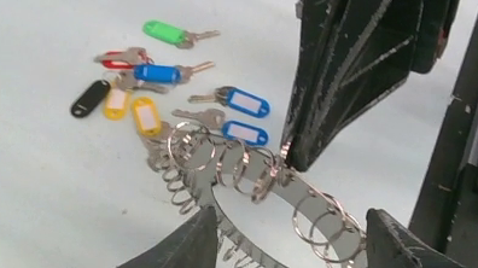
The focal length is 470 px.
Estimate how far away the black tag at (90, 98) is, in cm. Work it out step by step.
True span ≈ 4.7 cm
Endpoints: (73, 116), (107, 82)
Apparent span = √((107 - 73)² + (116 - 82)²) = 48 px
Depth = focal length × true span / apparent span = 470 × 4.7 / 48 = 46.0 cm
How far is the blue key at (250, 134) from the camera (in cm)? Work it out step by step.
True span ≈ 4.8 cm
Endpoints: (222, 126), (267, 140)
Apparent span = √((267 - 222)² + (140 - 126)²) = 47 px
Depth = focal length × true span / apparent span = 470 × 4.8 / 47 = 48.0 cm
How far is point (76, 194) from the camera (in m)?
0.421
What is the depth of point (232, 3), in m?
0.574
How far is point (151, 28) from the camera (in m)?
0.527
